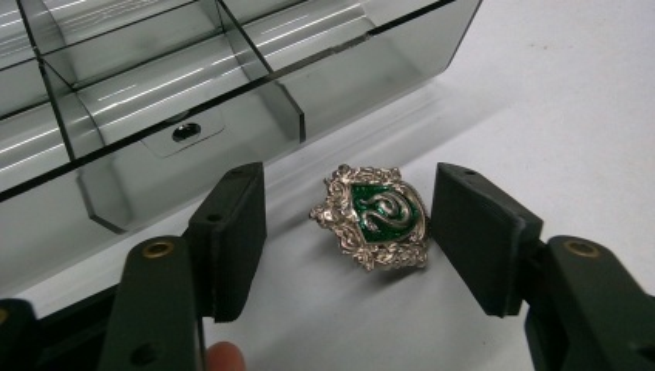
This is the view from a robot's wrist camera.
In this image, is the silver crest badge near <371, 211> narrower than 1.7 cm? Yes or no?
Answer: no
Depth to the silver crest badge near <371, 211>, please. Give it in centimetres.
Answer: 9.9 cm
